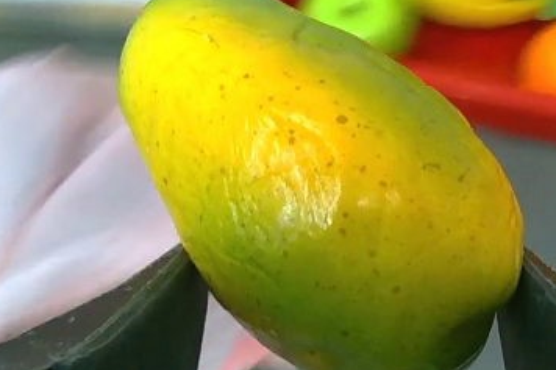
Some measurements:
### If the white basket @ (x=58, y=2) were pushed a little toward the right edge of the frame, would it get farther from the centre?
no

### If the robot shifts sideways to the camera's right, does it go away from or toward the white basket @ (x=58, y=2)?
away from

